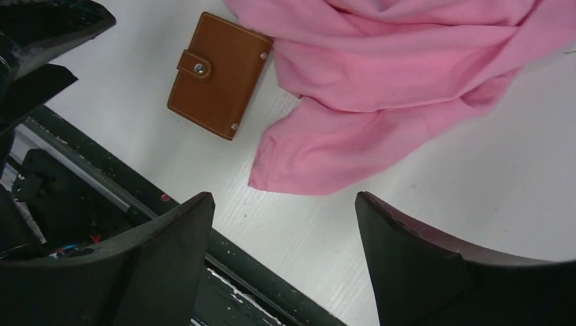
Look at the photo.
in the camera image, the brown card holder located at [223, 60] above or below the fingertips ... above
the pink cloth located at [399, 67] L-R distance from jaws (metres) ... right: 0.094
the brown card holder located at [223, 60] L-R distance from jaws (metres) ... left: 0.059
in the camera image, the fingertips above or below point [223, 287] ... above
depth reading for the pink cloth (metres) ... 0.241
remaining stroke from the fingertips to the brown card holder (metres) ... 0.173
